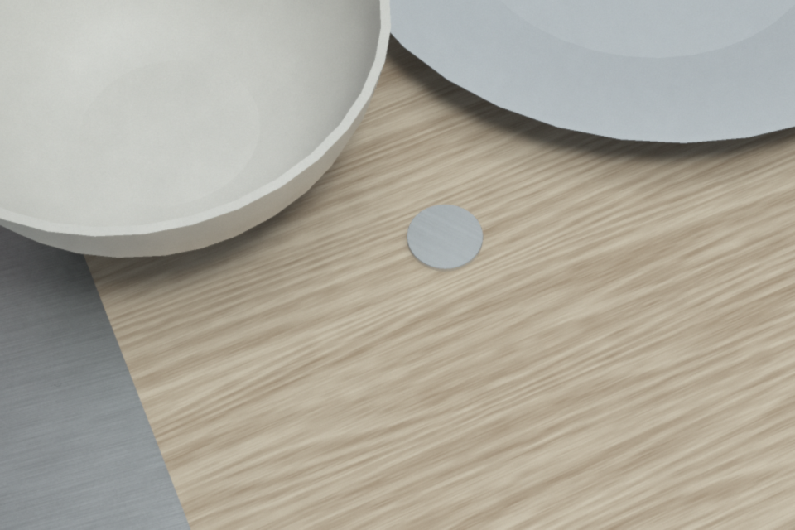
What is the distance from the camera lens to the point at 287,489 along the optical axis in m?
0.371

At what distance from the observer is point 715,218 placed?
0.417 m

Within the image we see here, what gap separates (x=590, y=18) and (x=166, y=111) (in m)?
0.156

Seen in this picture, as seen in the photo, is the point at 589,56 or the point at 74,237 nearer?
the point at 74,237

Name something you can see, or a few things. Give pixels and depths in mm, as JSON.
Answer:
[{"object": "coin", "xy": [445, 238], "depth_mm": 413}]

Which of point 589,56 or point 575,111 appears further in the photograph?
point 589,56

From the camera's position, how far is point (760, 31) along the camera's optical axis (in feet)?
1.485

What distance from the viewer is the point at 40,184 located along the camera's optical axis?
41.6 cm

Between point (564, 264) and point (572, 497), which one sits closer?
point (572, 497)

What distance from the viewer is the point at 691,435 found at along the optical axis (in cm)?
37.7

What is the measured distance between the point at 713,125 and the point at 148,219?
0.618 ft

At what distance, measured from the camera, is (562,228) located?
416 mm

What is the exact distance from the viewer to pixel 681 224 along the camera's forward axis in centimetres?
41.6

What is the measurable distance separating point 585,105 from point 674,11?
0.067m

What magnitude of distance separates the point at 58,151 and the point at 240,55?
0.073 metres

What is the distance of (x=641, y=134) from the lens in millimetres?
408

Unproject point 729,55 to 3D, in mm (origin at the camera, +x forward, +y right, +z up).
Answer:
(445, 118, 74)

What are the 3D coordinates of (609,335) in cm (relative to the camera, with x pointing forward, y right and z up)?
(39.5, 6.7, -2.2)
